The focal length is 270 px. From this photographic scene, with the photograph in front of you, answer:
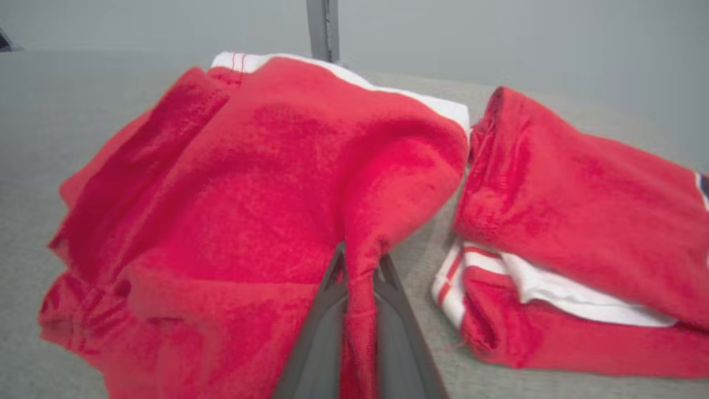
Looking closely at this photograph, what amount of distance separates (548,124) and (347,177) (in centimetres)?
14.9

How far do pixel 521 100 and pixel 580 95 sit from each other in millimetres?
557

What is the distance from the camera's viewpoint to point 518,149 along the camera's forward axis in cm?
16.2

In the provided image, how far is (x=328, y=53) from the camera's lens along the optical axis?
2.059ft

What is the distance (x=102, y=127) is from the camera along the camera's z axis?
22.2cm

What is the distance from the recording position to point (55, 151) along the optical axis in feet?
0.66

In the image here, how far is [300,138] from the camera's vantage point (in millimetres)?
98

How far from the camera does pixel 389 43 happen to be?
57.1 cm

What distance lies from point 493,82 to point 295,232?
0.64 meters

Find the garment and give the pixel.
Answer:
[355, 233]

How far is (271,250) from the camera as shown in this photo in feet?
0.34

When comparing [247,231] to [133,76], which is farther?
[133,76]

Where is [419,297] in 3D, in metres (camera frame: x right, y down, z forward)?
(0.033, 0.038, 0.133)

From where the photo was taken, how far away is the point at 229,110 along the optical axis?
0.10 metres

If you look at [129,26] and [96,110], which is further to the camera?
[129,26]

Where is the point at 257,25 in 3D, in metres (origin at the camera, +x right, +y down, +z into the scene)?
(-0.212, -0.441, 0.607)

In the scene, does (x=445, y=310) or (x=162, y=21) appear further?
(x=162, y=21)

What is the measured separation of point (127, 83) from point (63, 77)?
104mm
